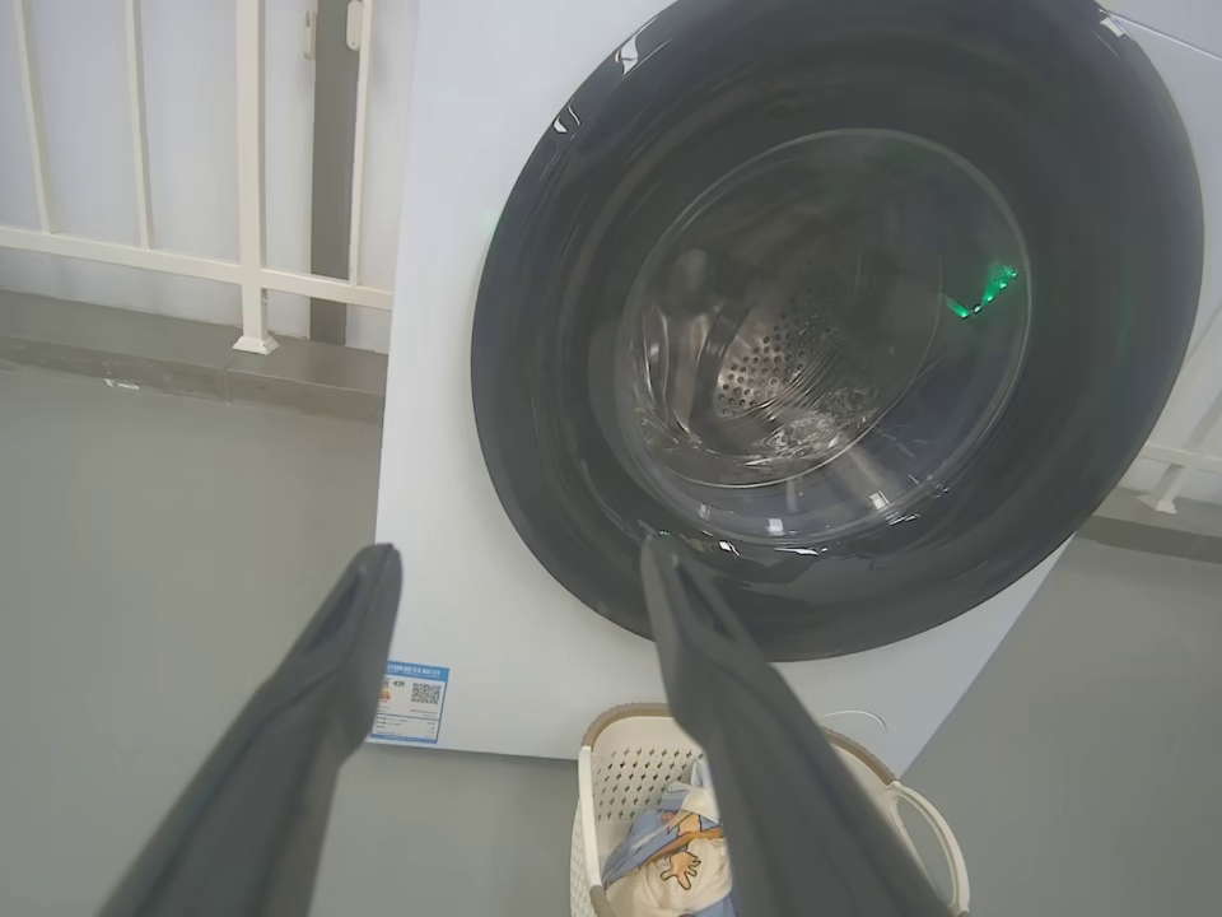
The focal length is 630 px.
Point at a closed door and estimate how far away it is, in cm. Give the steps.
Position in the image: (551, 317)
Opposite edges: (474, 330), (1188, 330)
Apparent span = 1188 − 474 = 714 px
Actual span ≈ 47.3 cm
Distance from the camera = focal length × actual span ÷ apparent span = 630 × 47.3 ÷ 714 = 41.7 cm
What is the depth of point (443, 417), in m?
0.449
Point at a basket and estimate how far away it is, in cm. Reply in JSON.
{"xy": [616, 764], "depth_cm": 57.7}
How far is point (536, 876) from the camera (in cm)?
55.9
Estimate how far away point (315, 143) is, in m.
1.145
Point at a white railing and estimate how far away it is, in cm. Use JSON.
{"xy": [247, 167], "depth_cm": 111.6}
